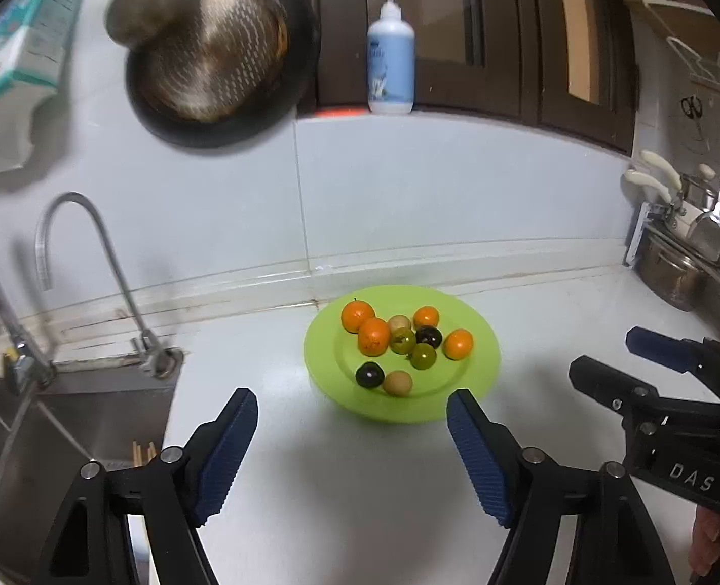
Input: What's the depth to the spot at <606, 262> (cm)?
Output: That's 53.1 cm.
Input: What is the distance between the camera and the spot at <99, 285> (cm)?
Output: The camera is 35.4 cm from the spot at <99, 285>.
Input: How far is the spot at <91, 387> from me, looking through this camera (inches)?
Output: It's roughly 12.2 in from the lens.
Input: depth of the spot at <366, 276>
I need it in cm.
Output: Somewhere near 43.5 cm.
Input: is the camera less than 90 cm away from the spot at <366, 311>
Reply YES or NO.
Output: YES
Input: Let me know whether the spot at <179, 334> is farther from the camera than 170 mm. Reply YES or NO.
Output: YES
